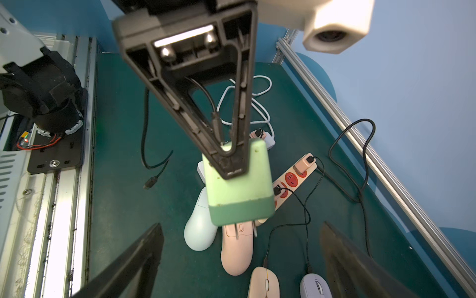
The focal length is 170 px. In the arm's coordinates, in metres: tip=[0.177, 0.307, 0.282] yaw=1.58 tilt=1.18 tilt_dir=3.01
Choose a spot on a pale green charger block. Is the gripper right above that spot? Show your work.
Pale green charger block: pixel (238, 186)
Spot straight below the gripper: (188, 274)
Gap right in the image ≈ -0.001 m
Gap up in the image ≈ 0.028 m
Image right, in the arm's axes = (cos(yaw), sin(yaw)) = (cos(1.58), sin(1.58)) = (-0.009, 1.000)
Image up, in the arm's axes = (-sin(yaw), cos(yaw)) = (-1.000, -0.009)
Move = gap right * image right + gap up * image up = -0.001 * (-0.009, 1.000) + 0.028 * (-1.000, -0.009) = (-0.028, -0.001) m
Target = tip + move = (0.177, 0.307) + (-0.028, -0.001) = (0.149, 0.306) m
Distance to move = sqrt((-0.028)^2 + (-0.001)^2) = 0.028 m
Lined up (within 0.02 m)? 0.028 >= 0.02, so no
